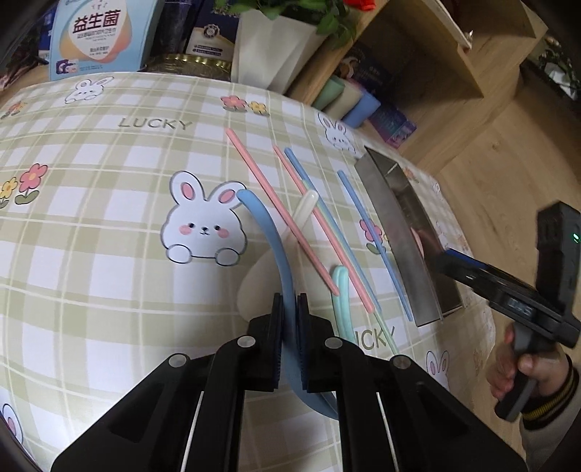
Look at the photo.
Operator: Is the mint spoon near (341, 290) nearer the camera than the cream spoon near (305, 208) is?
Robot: yes
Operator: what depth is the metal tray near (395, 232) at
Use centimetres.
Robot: 27 centimetres
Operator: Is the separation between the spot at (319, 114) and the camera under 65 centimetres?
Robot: yes
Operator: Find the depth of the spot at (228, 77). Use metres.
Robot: 0.39 metres
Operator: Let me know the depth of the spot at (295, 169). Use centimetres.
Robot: 26 centimetres
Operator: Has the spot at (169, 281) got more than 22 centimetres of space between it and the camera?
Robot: no
